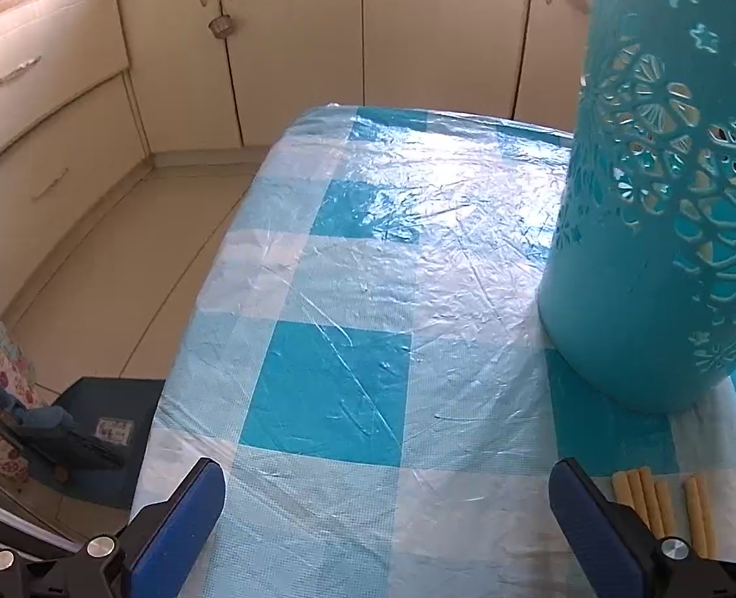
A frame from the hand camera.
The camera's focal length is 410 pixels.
Estimate depth: the surface at (219, 93). No need to be exact. Answer: 976 mm
Estimate depth: the surface at (691, 588). No need to be exact. Answer: 41 mm
Estimate depth: the surface at (243, 574). No need to be exact. Answer: 94 mm
Estimate depth: the surface at (212, 292). No need to be exact. Answer: 174 mm
Estimate depth: the surface at (94, 426). No need to be exact. Answer: 558 mm
Estimate depth: the surface at (497, 220). No need to be exact. Answer: 211 mm
